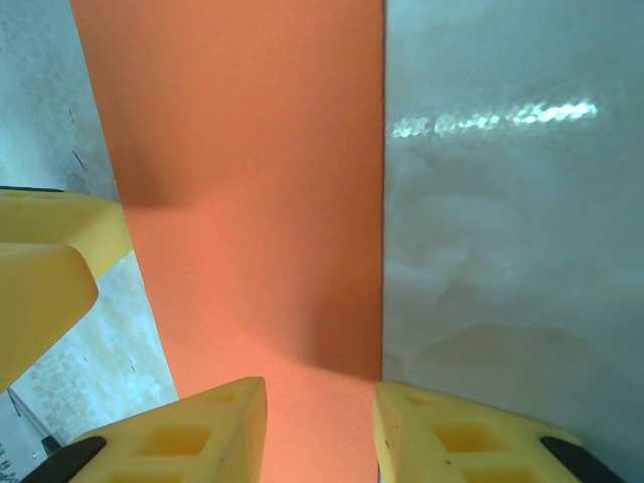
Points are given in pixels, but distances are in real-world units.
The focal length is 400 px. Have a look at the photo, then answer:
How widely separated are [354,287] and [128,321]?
0.440ft

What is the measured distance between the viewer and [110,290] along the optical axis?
0.582 ft

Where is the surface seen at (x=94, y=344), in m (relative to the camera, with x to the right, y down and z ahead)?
(-0.130, 0.056, 0.223)

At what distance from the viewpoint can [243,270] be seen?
10.7cm

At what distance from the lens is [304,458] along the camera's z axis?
4.66 inches

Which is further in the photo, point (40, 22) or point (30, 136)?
point (30, 136)

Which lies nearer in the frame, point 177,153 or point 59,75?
point 177,153

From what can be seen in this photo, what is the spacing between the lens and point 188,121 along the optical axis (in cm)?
10.2

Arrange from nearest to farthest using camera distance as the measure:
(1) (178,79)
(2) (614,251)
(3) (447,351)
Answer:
(2) (614,251)
(3) (447,351)
(1) (178,79)

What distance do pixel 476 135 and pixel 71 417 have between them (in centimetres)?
40.4

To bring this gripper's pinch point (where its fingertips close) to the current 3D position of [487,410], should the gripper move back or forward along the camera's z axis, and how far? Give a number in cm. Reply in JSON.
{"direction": "back", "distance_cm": 2.1}

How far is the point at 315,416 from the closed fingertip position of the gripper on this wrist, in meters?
0.019

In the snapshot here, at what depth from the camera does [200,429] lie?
0.228 ft

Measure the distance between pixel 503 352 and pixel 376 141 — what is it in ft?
0.139

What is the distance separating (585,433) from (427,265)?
0.119ft

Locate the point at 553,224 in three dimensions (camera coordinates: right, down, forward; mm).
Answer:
(33, -3, 56)

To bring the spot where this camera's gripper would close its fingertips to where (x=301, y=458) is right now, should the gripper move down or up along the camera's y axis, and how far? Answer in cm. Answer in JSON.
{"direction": "down", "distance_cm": 2.9}

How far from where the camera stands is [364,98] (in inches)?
2.70

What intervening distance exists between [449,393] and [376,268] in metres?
0.028

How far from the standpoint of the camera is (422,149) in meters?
0.065

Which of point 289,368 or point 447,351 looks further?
point 289,368

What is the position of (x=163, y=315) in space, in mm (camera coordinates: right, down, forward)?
(-60, 26, 149)

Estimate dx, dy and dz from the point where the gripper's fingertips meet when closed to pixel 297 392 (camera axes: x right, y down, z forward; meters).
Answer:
(-0.008, 0.006, 0.016)

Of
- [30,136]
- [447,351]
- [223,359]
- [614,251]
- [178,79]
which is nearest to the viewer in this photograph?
[614,251]

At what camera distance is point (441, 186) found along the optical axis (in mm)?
65

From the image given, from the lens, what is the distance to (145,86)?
109 millimetres
